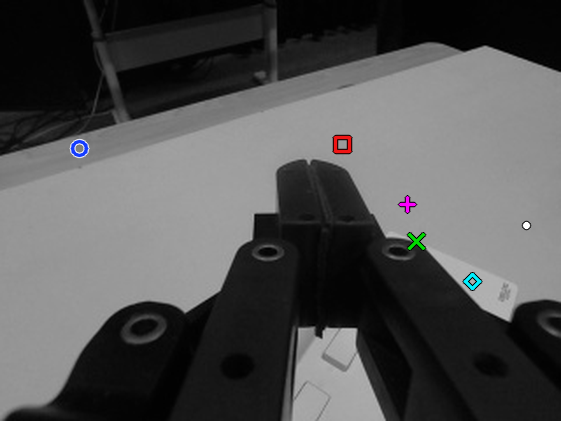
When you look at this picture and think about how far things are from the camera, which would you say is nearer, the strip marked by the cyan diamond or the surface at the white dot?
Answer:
strip marked by the cyan diamond
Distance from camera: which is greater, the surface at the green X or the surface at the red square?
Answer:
surface at the red square
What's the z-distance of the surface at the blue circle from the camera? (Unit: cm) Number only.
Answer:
42.7
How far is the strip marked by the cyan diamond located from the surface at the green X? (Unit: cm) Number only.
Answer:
6.5
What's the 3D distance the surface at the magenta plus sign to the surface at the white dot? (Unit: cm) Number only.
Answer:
9.4
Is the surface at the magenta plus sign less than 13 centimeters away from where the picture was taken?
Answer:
No
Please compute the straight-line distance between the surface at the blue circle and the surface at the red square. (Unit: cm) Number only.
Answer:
29.2
